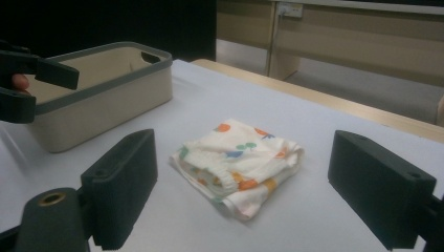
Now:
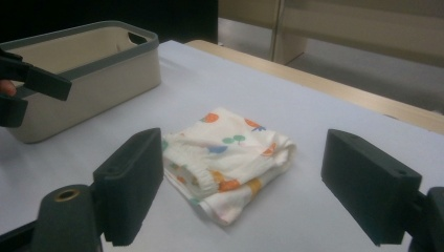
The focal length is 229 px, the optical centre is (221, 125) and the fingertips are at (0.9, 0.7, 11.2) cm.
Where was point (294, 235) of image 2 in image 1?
[309, 228]
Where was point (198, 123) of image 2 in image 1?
[212, 132]
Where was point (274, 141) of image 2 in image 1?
[285, 146]
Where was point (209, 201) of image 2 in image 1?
[231, 198]
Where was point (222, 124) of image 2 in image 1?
[234, 133]
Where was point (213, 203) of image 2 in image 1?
[234, 200]
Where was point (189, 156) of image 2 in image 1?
[209, 161]
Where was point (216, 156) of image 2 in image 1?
[233, 160]
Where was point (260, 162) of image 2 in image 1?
[274, 163]
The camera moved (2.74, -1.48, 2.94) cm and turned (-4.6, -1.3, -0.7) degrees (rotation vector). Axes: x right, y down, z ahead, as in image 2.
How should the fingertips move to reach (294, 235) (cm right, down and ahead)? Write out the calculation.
Match in image 1: (309, 228)
Lens distortion: small
Without the rotation = (309, 228) rotated by (4.6, 1.3, 0.7) degrees = (311, 208)
Shift in y = 208 - 235 = -27 px
Pixels from centre = 208 - 125 = 83 px
Depth = (focal length × move down - pixels from centre × move ahead) / shift = (229 × (-1.48) - 83 × 2.94) / (-27) = (-338.92 - 244.02) / (-27) = -582.94 / (-27) = 21.6 cm
Right of the camera ≈ 7.0 cm
Down from the camera ≈ 10.5 cm
Offset = (right, down, depth) - fingertips = (7.0, 10.5, 21.6) - (0.9, 0.7, 11.2) = (6.1, 9.8, 10.4) cm
Between the fingers? no
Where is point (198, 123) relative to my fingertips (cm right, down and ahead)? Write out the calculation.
Match in image 1: (212, 132)
Lens distortion: small
Without the rotation = (212, 132) rotated by (4.6, 1.3, 0.7) degrees = (217, 114)
Shift in x = 217 - 198 = 19 px
Pixels from centre = 217 - 221 = -4 px
Depth = (focal length × move right - pixels from centre × move ahead) / shift = (229 × 2.74 - (-4) × 2.94) / 19 = (627.46 - (-11.76)) / 19 = 639.22 / 19 = 33.6 cm
Right of the camera = (x - centre x) × depth / focal length = (198 - 221) × 33.6 / 229 = -3.4 cm
Down from the camera = (y - centre y) × depth / focal length = (123 - 125) × 33.6 / 229 = -0.3 cm
Offset = (right, down, depth) - fingertips = (-3.4, -0.3, 33.6) - (0.9, 0.7, 11.2) = (-4.3, -1.0, 22.4) cm
Between the fingers? no
